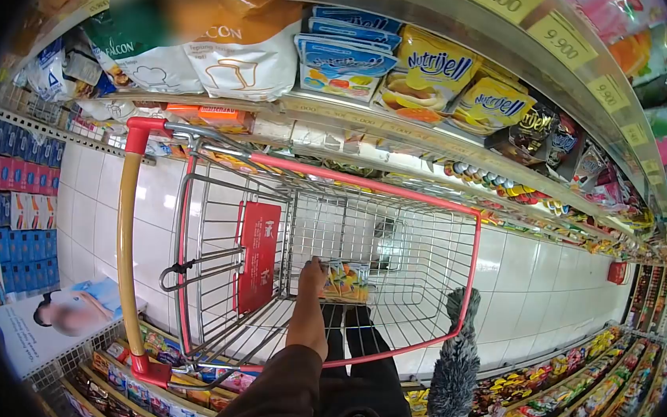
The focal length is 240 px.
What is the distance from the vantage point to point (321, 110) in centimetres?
30.4

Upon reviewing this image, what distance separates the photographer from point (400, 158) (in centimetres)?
54.8

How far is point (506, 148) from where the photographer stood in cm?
29.7

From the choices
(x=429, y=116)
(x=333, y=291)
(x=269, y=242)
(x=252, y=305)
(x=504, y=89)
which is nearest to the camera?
(x=504, y=89)

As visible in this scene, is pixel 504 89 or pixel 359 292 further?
pixel 359 292

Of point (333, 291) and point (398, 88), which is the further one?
point (333, 291)

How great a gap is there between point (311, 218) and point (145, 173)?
1216 mm

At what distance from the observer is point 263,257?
561mm

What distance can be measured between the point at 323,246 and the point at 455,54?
0.674 m

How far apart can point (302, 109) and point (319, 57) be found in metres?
0.092

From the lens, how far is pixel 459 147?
0.319 meters

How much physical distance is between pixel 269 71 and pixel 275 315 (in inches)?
23.17

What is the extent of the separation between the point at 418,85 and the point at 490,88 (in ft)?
0.305

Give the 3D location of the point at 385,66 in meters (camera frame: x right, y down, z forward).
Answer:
(0.054, -0.154, 0.227)

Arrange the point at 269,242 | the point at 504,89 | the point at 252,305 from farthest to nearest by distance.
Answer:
the point at 269,242 > the point at 252,305 > the point at 504,89

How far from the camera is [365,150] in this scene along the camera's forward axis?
0.537m

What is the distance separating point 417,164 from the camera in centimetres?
55.0

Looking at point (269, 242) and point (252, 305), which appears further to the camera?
point (269, 242)

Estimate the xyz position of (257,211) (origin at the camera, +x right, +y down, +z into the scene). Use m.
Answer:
(-0.168, 0.006, 0.518)

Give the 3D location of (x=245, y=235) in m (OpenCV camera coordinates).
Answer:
(-0.184, 0.057, 0.485)

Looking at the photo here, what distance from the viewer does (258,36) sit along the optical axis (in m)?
0.169

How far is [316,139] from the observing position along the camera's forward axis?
53.0 cm

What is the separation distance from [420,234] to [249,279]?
538 millimetres
